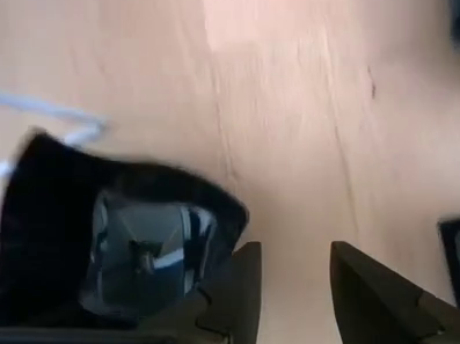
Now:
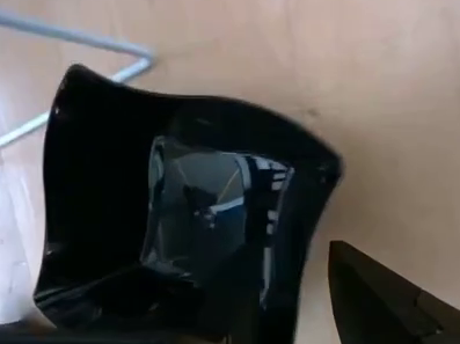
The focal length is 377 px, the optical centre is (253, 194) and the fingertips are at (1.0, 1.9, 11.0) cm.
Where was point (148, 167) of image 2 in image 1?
[93, 216]
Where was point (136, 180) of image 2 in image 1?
[80, 226]
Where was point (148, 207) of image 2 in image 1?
[91, 252]
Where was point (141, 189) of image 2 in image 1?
[85, 235]
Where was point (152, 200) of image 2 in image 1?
[94, 246]
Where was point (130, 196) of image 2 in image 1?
[75, 242]
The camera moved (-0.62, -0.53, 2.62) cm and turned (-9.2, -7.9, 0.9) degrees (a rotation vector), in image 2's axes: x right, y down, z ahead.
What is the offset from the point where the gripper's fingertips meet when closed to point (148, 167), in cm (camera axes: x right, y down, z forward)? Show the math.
In image 1: (93, 216)
Lens distortion: small
With the camera's turn undone = (93, 216) rotated by (9.2, 7.9, -0.9) degrees = (151, 158)
Parallax in y = 158 - 167 = -9 px, too small to triangulate
Depth by eye ≈ 12.2 cm
Right of the camera = (x - centre x) × depth / focal length = (148 - 253) × 12.2 / 377 = -3.4 cm
Down from the camera = (y - centre y) × depth / focal length = (167 - 194) × 12.2 / 377 = -0.9 cm
From the fingertips = (right, down, depth) - fingertips = (-3.4, -0.9, 12.2) - (1.0, 1.9, 11.0) = (-4.4, -2.8, 1.2) cm
Is that point where the fingertips would close? no
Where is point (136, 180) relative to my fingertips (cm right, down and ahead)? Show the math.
In image 1: (80, 226)
Lens distortion: small, but the shift is too small to rely on once the turn is undone
Depth by eye ≈ 12.2 cm
Right of the camera = (x - centre x) × depth / focal length = (136 - 253) × 12.2 / 377 = -3.8 cm
Down from the camera = (y - centre y) × depth / focal length = (180 - 194) × 12.2 / 377 = -0.5 cm
From the fingertips = (right, down, depth) - fingertips = (-3.8, -0.5, 12.2) - (1.0, 1.9, 11.0) = (-4.8, -2.4, 1.2) cm
Is that point where the fingertips would close? no
